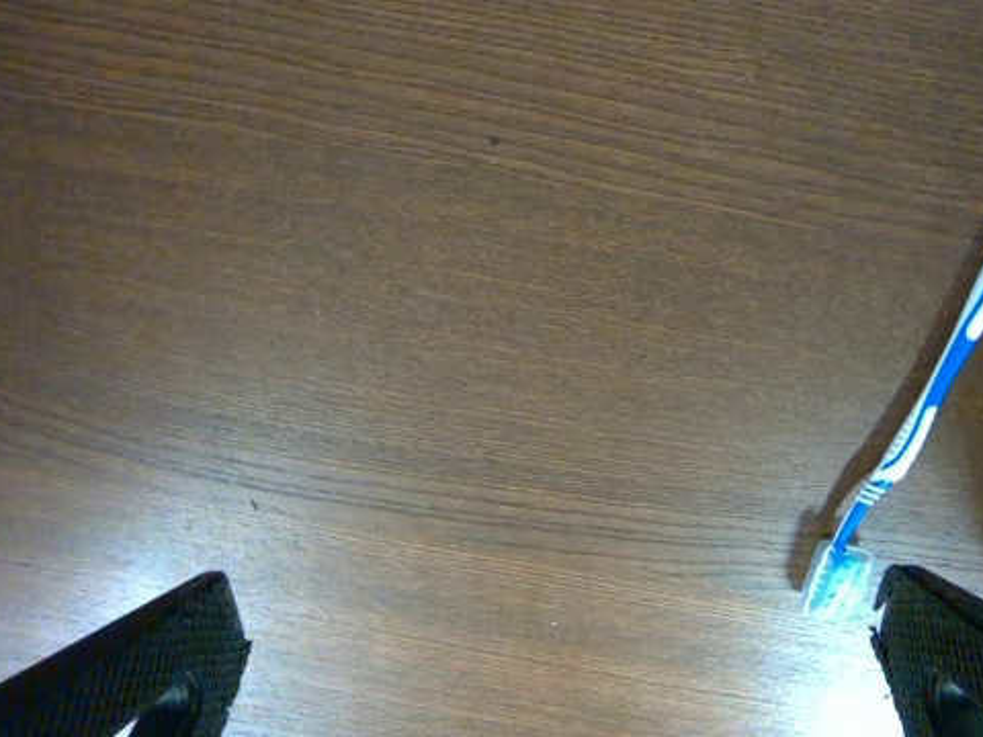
**Which way does the toothbrush at (x=836, y=584) travel if it's shoved inward, toward the photo's middle, right or left?**
left

**Does the toothbrush at (x=836, y=584) fall inside the left half of the frame?**
no

